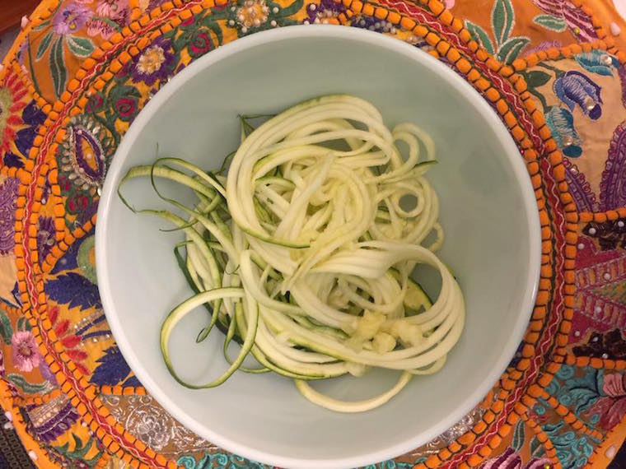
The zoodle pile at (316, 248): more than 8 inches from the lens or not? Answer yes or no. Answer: Yes.
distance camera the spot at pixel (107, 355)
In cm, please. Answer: 40.5
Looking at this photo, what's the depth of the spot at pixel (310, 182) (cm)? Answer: 40.9
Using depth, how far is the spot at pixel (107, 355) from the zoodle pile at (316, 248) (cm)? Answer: 11.5
